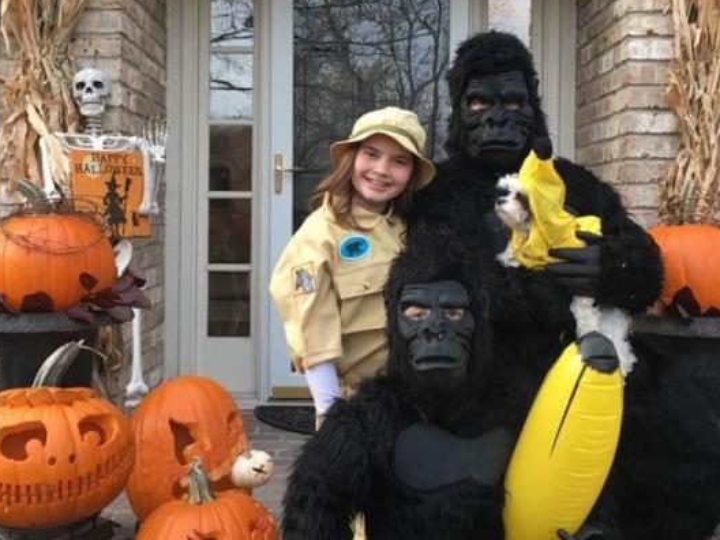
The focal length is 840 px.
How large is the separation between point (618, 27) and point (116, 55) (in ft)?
6.85

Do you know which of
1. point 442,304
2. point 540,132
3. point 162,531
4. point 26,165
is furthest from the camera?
point 26,165

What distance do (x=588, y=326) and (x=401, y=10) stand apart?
3.20 meters

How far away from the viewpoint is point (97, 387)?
3.29m

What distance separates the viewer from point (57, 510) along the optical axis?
7.29 feet

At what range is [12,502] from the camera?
2.19 metres

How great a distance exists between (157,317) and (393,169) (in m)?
2.43

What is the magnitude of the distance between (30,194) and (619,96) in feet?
7.72

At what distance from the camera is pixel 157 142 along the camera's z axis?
12.0 feet

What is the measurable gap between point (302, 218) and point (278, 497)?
1678mm

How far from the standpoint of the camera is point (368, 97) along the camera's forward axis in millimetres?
4537

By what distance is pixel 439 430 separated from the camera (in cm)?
162

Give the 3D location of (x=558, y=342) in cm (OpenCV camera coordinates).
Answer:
(40, 15, 171)

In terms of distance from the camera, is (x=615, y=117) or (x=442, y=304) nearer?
(x=442, y=304)

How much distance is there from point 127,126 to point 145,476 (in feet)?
4.87

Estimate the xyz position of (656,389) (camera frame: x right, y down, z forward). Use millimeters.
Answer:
(604, 243, 1725)

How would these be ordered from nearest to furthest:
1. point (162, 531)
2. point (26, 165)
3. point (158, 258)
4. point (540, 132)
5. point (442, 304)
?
point (442, 304), point (540, 132), point (162, 531), point (26, 165), point (158, 258)

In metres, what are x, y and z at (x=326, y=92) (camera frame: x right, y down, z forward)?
(-0.18, -0.96, 4.51)

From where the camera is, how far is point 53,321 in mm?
2628

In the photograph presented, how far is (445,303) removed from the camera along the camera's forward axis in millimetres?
1567

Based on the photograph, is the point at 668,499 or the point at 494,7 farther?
the point at 494,7

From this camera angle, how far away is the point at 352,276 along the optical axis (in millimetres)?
2121

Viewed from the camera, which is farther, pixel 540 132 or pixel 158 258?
pixel 158 258
